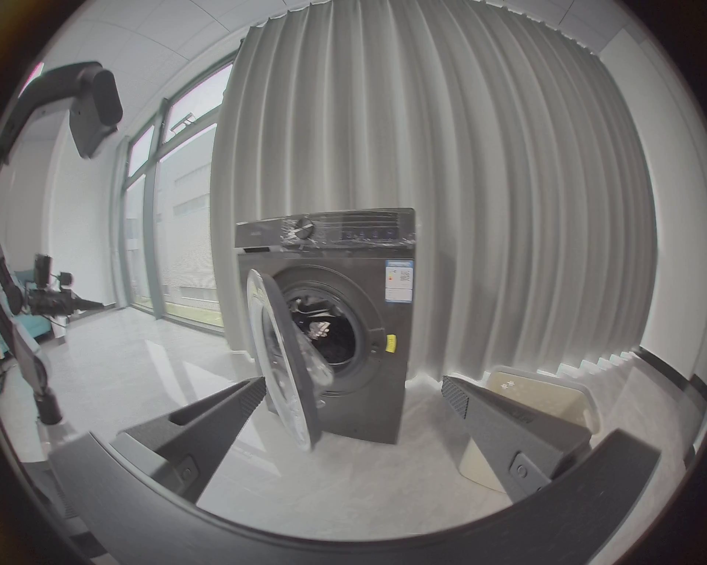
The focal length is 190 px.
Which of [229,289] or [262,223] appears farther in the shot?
[229,289]

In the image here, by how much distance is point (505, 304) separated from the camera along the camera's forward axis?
802 mm

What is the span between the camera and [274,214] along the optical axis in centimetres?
98.6

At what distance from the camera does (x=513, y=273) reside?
771mm

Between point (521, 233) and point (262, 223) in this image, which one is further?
point (521, 233)

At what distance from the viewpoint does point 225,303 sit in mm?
1174

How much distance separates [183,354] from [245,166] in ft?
4.739

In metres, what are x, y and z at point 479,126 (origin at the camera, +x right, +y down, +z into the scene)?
(0.613, -0.759, 0.659)

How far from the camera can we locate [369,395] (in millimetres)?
565

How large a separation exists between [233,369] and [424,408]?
3.772 feet

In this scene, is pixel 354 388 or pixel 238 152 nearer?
pixel 354 388

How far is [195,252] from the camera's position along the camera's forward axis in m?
1.492

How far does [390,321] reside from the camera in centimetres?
50.1

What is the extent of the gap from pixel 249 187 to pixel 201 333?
1460 millimetres

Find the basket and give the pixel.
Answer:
[545, 401]

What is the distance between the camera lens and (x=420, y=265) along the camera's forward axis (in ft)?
2.878

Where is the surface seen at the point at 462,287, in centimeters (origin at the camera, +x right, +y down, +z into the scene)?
(52.4, 2.4, 84.5)

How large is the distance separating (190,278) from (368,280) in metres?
2.019
